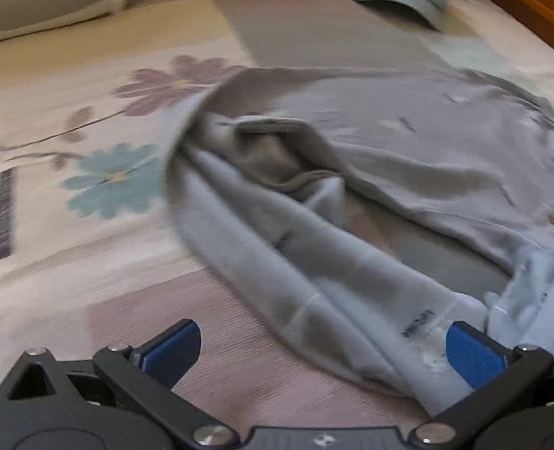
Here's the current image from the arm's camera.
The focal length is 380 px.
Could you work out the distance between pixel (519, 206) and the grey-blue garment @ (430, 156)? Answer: approx. 81 millimetres
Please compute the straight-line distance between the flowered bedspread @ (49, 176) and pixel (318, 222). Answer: approx. 180 millimetres
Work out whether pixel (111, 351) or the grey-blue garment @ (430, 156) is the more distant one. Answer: the grey-blue garment @ (430, 156)
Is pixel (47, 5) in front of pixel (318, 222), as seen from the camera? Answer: no
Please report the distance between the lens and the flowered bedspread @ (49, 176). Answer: approx. 221 millimetres
